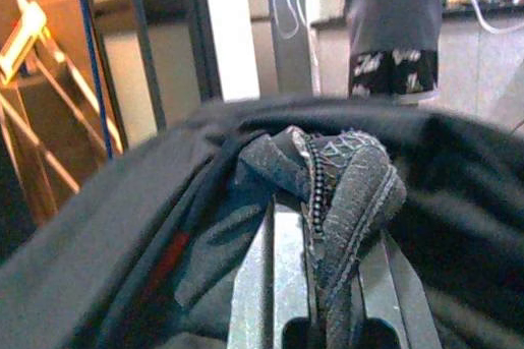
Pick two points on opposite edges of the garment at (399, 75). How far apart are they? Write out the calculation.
True size ≈ 26.7 cm
Endpoints: (349, 75), (438, 75)
Size in the image = 438 - 349 = 89 px
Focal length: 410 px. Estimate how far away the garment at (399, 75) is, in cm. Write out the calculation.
Depth = focal length · true size / size in the image = 410 · 26.7 / 89 = 123.0 cm
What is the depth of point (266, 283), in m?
0.070
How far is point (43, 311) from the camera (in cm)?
10.3
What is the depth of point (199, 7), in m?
1.058
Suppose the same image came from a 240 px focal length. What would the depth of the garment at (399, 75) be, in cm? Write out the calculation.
Depth = focal length · true size / size in the image = 240 · 26.7 / 89 = 72.0 cm
